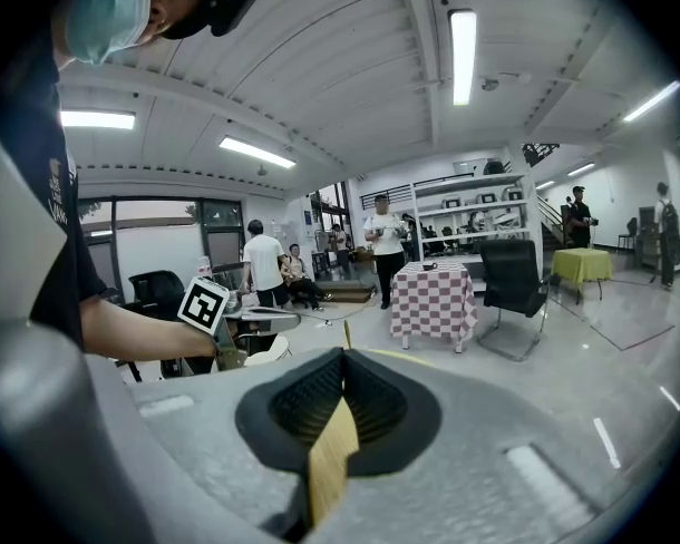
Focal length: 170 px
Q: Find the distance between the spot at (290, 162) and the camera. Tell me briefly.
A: Estimated at 7.5 ft.
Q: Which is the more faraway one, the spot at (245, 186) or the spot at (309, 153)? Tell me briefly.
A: The spot at (245, 186), I'd say.
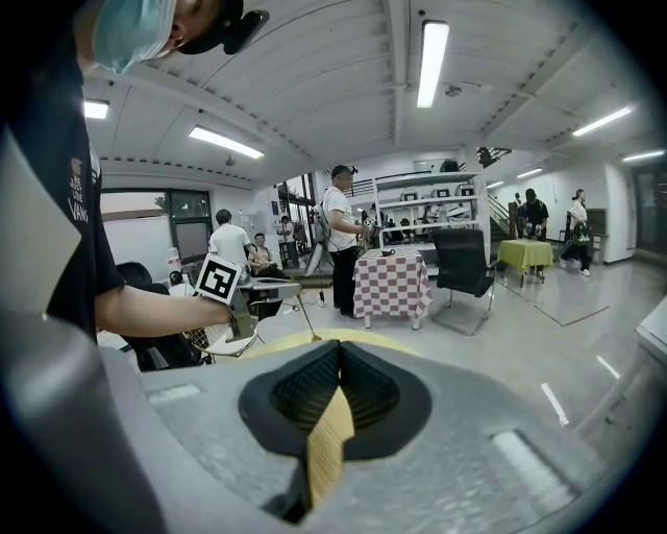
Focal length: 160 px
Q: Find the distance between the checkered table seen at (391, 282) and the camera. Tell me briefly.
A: Estimated at 4.8 ft.
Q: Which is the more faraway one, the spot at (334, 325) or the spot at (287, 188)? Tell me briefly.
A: The spot at (287, 188), I'd say.
